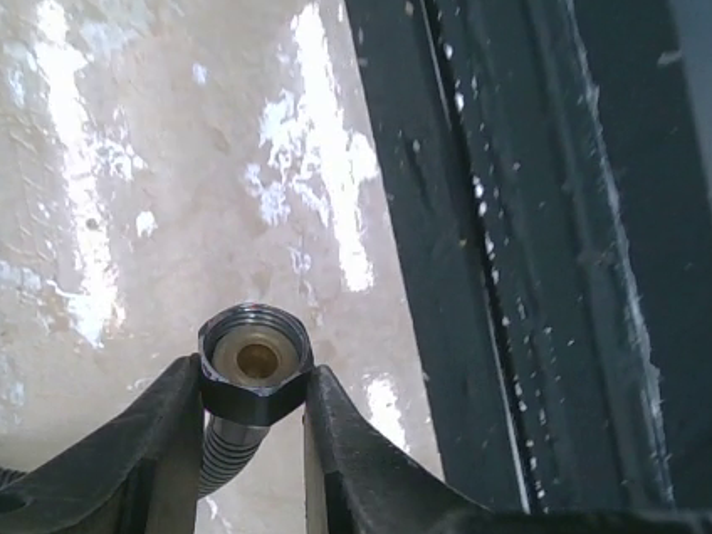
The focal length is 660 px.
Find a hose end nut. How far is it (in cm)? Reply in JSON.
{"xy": [254, 345], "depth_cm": 14.2}
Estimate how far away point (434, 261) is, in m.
0.299
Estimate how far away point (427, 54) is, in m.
0.300
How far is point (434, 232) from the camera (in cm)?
30.0
